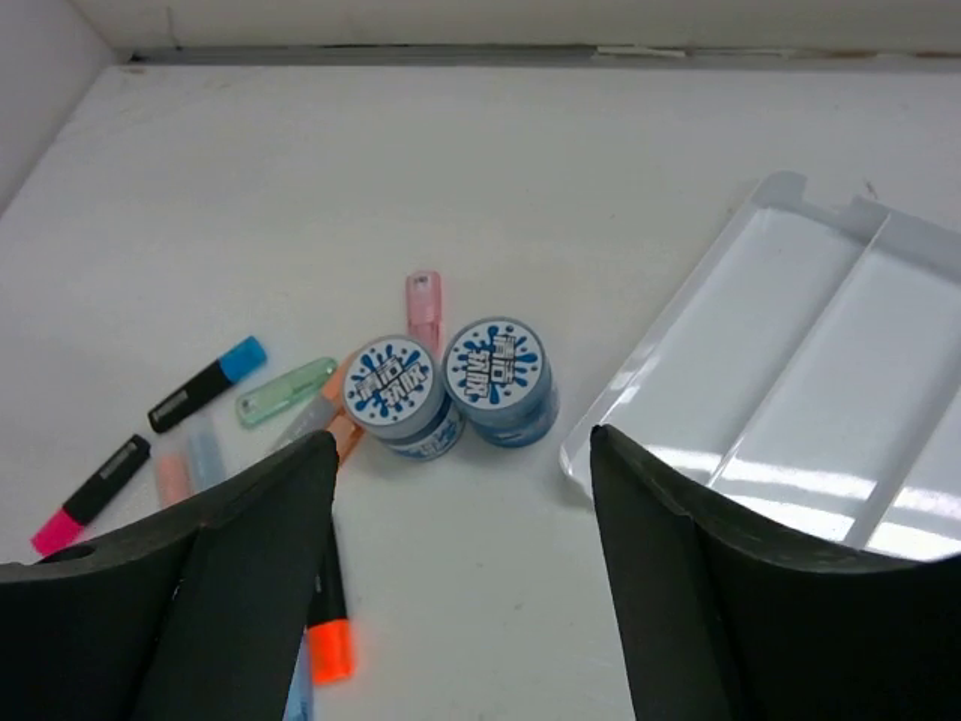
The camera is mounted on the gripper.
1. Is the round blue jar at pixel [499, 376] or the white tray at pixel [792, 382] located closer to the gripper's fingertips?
the round blue jar
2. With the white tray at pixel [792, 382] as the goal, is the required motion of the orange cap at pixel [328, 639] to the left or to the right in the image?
right
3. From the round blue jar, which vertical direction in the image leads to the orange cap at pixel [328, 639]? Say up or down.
down
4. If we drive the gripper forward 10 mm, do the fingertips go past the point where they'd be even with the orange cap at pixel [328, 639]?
no
